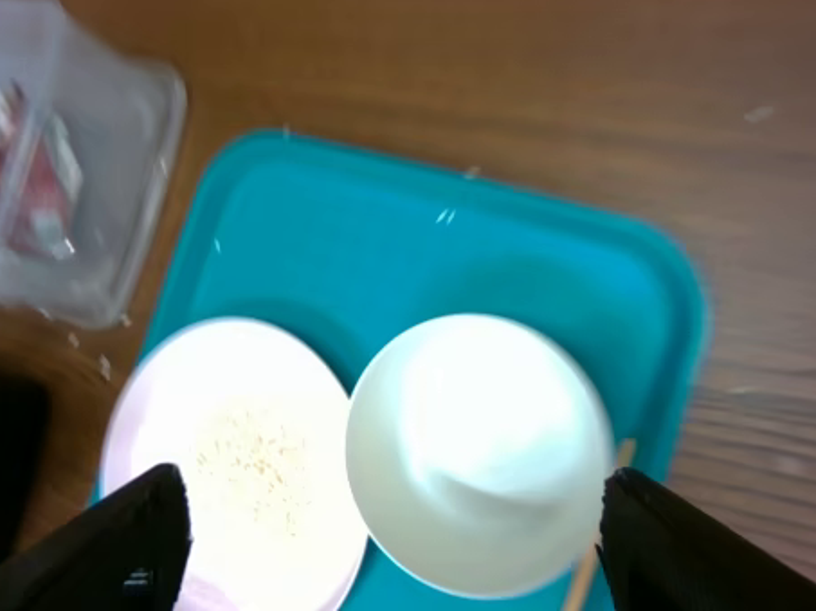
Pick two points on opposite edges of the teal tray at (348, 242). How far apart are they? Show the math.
True size ≈ 30.4 cm
Edge pixels: (184, 232), (700, 361)
Apparent size = √((700 − 184)² + (361 − 232)²) = 532 px
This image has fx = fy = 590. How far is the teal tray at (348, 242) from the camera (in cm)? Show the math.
Distance = focal length × true size / apparent size = 590 × 30.4 / 532 = 33.7 cm
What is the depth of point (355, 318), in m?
0.339
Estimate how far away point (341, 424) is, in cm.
31.6
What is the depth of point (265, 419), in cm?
34.4
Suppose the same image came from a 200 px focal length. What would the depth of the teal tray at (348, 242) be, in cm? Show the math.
Distance = focal length × true size / apparent size = 200 × 30.4 / 532 = 11.4 cm
